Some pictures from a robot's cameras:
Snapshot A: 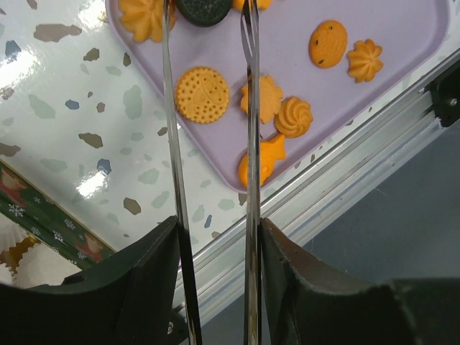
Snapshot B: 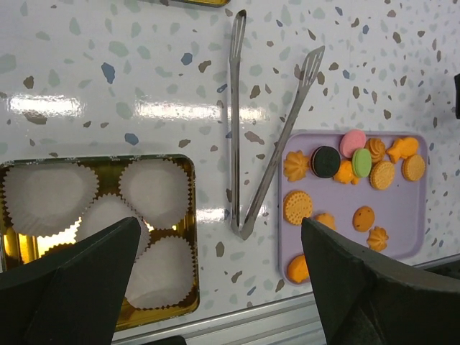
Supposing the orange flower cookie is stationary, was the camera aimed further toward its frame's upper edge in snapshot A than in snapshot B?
No

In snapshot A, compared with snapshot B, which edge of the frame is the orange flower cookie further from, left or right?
Left

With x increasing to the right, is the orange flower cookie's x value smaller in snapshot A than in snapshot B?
No

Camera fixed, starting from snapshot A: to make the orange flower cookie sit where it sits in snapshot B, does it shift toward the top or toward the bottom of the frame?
Toward the bottom

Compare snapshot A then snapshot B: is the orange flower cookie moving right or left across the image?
Left

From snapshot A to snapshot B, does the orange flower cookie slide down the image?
Yes

